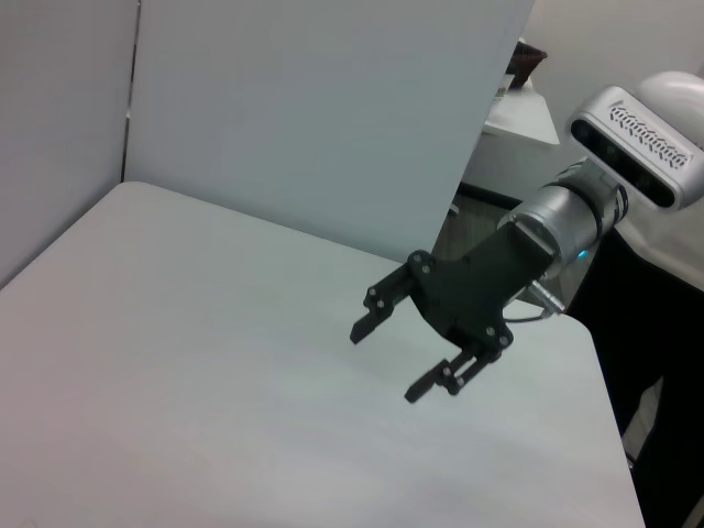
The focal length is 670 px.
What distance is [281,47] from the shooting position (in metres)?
0.71

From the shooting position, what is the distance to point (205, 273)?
688 millimetres

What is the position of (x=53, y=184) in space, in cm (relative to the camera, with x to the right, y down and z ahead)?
(-27.2, -7.8, 63.3)

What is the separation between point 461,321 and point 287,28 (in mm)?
423

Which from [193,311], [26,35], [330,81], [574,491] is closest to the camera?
[26,35]

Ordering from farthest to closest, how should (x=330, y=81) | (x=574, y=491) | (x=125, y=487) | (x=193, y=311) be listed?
(x=330, y=81) → (x=193, y=311) → (x=574, y=491) → (x=125, y=487)

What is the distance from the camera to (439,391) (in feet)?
2.08

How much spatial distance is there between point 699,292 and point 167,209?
0.71m

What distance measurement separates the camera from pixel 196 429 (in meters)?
0.52

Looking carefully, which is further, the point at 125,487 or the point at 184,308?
the point at 184,308

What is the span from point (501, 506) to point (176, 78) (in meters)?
0.55

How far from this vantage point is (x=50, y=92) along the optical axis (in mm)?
576

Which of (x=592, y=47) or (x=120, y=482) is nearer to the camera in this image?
(x=120, y=482)

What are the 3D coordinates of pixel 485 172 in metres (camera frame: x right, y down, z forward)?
(0.514, -0.345, 2.443)

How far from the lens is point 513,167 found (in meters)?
2.42

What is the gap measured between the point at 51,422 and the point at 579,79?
2021 mm

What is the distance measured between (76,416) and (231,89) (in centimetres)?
39.9

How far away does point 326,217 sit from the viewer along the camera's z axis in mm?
809

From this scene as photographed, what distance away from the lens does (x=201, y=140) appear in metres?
0.78

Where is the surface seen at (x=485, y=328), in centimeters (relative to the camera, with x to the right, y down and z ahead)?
(8.7, 3.8, 41.4)

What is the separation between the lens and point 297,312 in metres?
0.68

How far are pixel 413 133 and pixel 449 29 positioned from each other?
0.12 m

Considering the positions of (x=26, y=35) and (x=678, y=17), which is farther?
(x=678, y=17)
